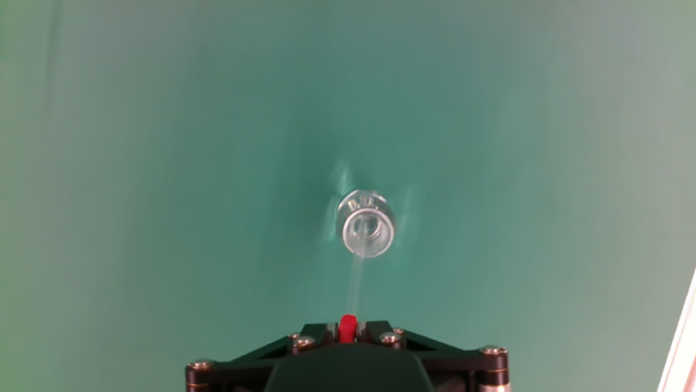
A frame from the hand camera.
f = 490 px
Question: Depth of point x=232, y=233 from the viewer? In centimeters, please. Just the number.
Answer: 43.0

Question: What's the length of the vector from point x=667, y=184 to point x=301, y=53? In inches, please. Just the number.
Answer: 13.1

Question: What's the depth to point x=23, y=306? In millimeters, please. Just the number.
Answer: 438

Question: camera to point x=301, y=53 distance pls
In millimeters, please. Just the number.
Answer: 405

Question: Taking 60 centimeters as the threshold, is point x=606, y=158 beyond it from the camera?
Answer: No.

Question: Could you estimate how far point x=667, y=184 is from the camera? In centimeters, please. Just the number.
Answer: 42.7

